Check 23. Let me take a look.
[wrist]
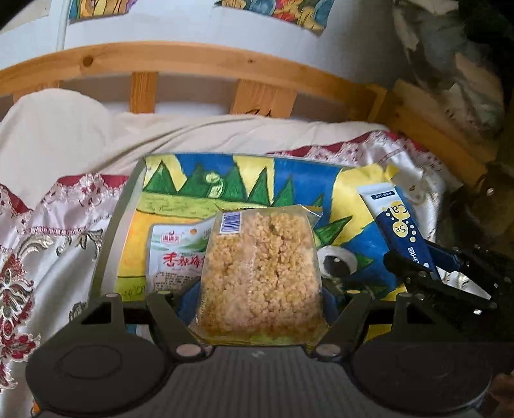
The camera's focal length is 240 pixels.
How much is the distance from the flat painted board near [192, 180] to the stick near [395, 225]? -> ~23.8 cm.
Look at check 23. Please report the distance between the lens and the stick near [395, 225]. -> ~19.2 cm.
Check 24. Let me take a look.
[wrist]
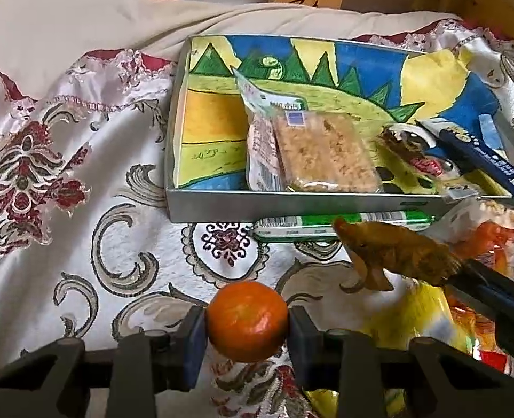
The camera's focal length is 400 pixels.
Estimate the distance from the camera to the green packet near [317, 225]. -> ~28.3 cm.
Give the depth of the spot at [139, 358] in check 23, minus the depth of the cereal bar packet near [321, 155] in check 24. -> -26.7 cm.
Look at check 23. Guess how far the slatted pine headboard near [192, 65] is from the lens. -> ~32.0 cm.
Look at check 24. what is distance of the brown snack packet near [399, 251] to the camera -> ~16.7 cm.
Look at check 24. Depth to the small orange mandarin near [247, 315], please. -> ~13.1 cm.
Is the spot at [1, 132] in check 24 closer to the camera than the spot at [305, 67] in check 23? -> Yep.
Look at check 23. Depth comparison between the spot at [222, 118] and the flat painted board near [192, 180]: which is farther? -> The spot at [222, 118].
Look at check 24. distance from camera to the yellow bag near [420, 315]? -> ~20.7 cm.
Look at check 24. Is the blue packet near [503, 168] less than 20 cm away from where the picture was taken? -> Nope.
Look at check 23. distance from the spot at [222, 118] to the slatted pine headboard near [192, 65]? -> ~11.5 cm.
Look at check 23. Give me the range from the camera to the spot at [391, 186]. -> ~21.7 cm.
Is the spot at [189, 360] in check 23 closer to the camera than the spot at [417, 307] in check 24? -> Yep.
